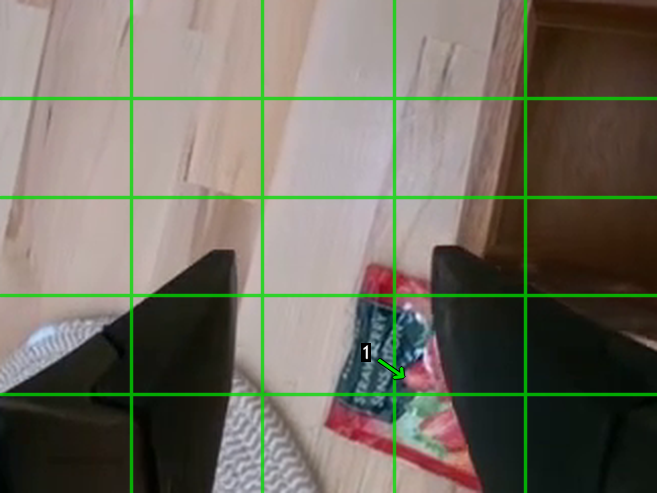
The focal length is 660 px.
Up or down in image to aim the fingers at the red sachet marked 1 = down
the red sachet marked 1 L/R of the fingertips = right
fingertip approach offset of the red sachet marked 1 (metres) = 0.100
